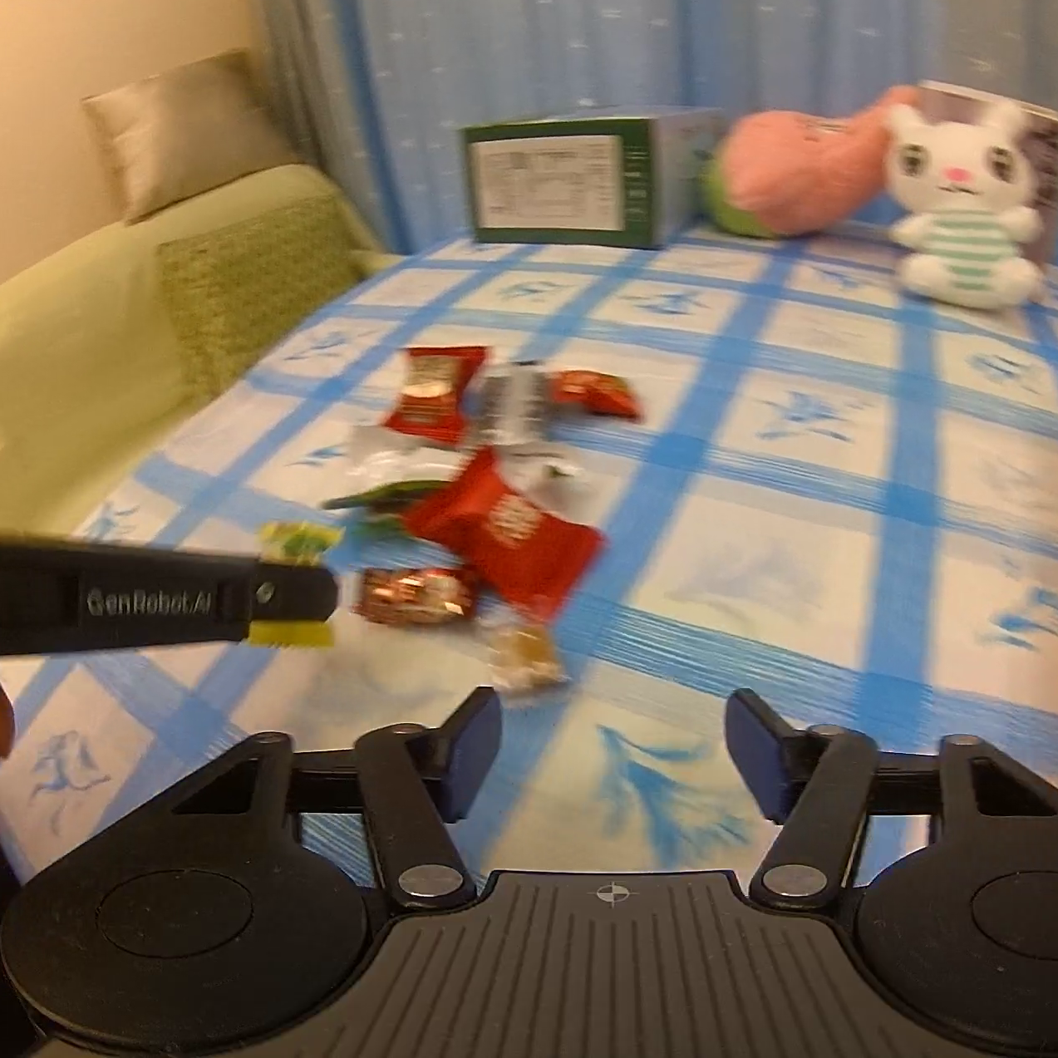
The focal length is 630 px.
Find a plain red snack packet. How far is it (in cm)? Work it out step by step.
Position in the image: (523, 549)
Endpoints: (445, 487), (577, 579)
Apparent size = sqrt((577 - 445)**2 + (579 - 487)**2) = 161 px
Actual size ~ 6.2 cm
Depth = focal length * actual size / apparent size = 630 * 6.2 / 161 = 24.3 cm
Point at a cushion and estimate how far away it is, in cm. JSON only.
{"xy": [181, 133], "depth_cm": 86.9}
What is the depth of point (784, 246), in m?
0.526
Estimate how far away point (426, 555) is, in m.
0.263
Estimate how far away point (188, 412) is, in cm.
107.5
